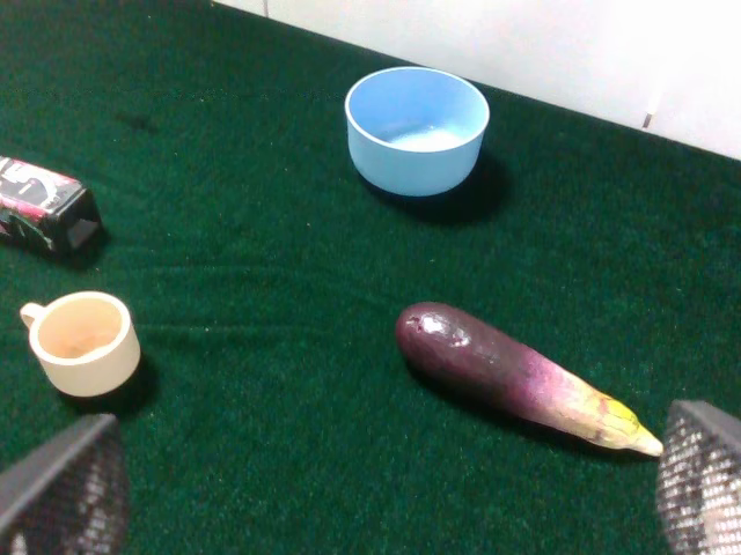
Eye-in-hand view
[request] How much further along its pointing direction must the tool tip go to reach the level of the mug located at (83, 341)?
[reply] 12.0 in
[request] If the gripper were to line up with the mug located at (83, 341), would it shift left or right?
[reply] left
